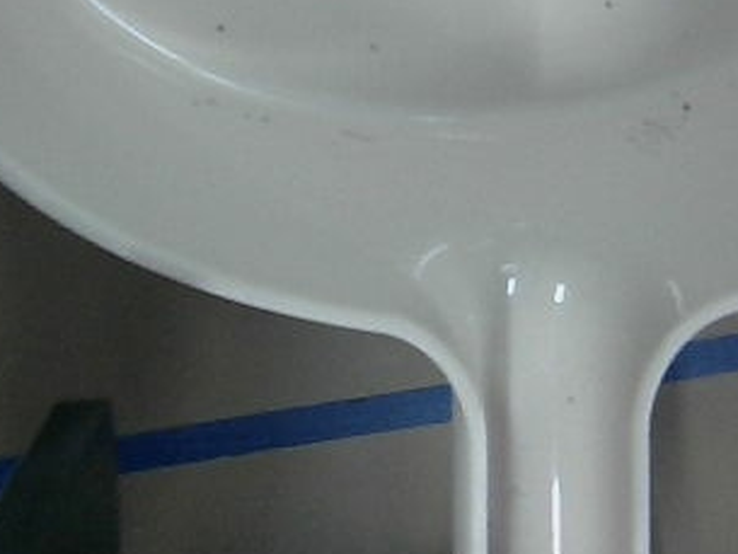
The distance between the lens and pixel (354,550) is 10.9 in.
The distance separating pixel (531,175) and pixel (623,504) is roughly 2.4 in.
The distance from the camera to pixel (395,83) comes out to 8.7 in.
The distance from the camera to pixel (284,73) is 8.5 in.
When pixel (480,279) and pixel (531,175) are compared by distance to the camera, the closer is pixel (480,279).
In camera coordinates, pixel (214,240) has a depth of 6.8 in.
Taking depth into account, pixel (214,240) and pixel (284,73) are 2.2 in apart.
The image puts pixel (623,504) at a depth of 7.0 in.
